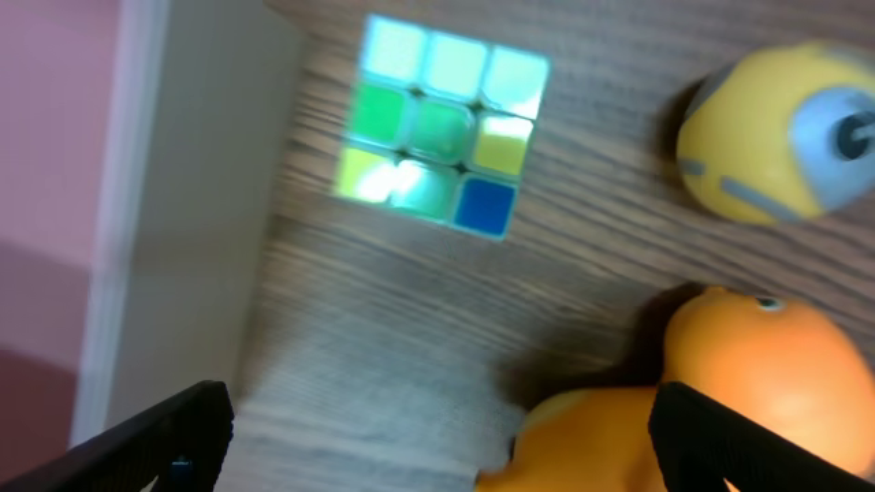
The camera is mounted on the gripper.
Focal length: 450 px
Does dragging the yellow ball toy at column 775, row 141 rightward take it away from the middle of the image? Yes.
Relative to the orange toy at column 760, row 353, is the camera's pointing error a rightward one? No.
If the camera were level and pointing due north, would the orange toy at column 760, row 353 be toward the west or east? East.
